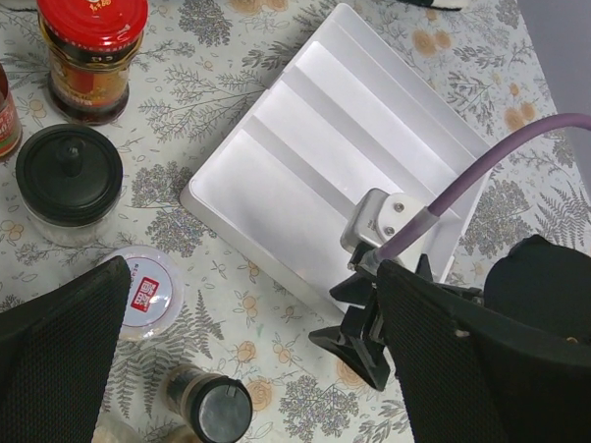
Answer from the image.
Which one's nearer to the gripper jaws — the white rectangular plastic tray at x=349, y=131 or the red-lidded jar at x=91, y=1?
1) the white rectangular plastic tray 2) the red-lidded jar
2
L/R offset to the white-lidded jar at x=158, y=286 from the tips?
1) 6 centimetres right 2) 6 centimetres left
2
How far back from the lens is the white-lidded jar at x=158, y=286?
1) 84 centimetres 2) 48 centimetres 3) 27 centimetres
3
